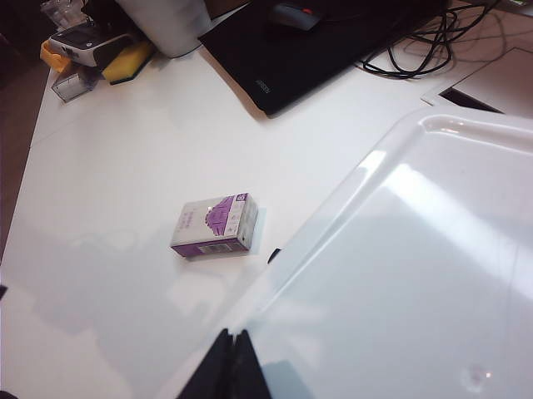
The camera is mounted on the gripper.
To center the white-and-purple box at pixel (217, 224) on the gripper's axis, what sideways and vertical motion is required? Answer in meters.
left 0.045 and down 0.123
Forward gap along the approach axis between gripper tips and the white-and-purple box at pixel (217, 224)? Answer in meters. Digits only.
0.223
